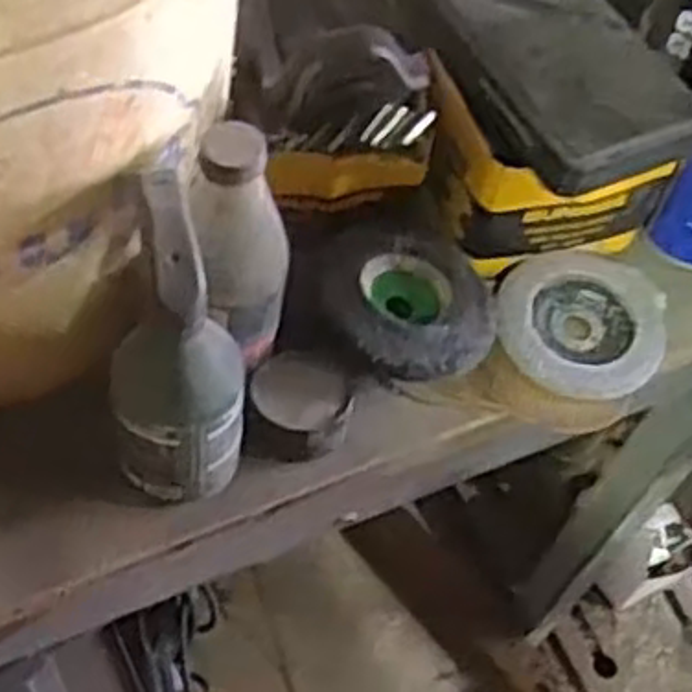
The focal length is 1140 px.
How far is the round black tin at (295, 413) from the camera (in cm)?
59.1
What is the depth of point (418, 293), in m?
0.60
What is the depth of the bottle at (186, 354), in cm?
52.2
